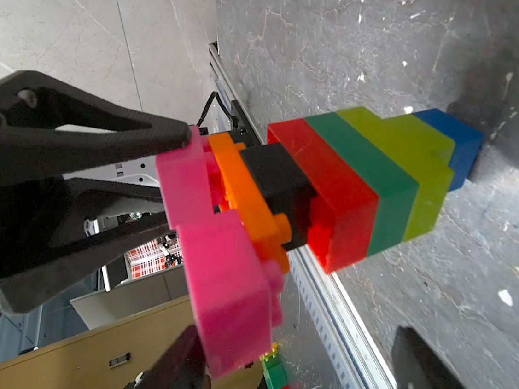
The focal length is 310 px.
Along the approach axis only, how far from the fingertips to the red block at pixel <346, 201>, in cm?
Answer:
3.9 cm.
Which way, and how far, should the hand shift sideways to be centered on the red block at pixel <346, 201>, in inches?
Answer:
0.6 in to the right.
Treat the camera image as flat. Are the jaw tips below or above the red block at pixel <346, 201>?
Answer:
Below.
